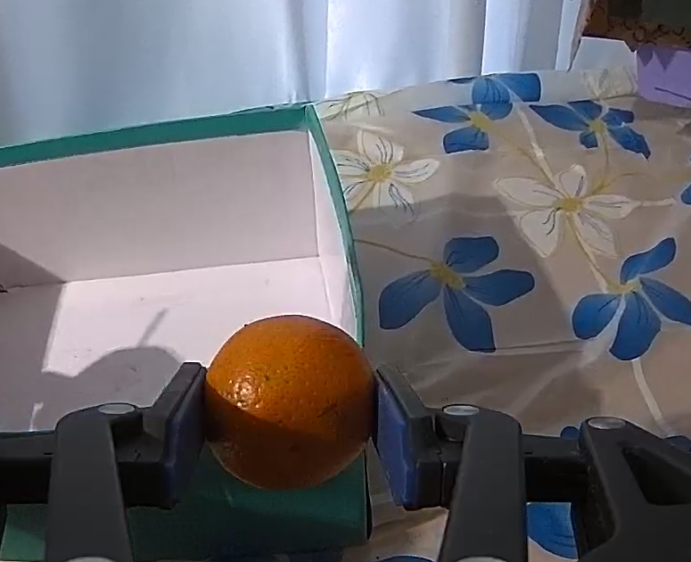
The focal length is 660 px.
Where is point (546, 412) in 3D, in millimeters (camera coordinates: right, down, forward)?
(105, 69, 332)

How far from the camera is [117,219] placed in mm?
390

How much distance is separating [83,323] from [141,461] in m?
0.33

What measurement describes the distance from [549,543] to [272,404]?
21.1 cm

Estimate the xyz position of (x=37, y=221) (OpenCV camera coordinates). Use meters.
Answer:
(-0.191, -0.035, 0.383)

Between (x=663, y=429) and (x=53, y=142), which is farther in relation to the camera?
(x=53, y=142)

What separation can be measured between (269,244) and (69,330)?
0.14 meters

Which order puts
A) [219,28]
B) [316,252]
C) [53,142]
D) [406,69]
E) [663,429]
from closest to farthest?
[663,429], [53,142], [316,252], [219,28], [406,69]

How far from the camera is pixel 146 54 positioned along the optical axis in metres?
0.53

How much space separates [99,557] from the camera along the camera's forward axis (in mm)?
60

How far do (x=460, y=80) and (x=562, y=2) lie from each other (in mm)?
147

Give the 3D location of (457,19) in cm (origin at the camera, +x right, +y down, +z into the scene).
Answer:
(10.7, -23.8, 57.4)

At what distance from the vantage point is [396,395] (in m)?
0.12

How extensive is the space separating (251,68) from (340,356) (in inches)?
19.83

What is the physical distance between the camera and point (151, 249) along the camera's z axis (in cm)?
40.8

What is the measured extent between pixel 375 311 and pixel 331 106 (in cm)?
23.4

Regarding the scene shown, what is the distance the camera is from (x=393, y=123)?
539mm

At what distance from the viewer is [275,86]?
59.6 centimetres

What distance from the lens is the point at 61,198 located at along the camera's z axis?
375mm

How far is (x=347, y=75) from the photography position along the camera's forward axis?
602mm

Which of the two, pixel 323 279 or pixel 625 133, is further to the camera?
pixel 625 133

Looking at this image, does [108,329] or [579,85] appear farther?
[579,85]

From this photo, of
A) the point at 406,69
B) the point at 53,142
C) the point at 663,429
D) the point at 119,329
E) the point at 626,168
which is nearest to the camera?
the point at 663,429
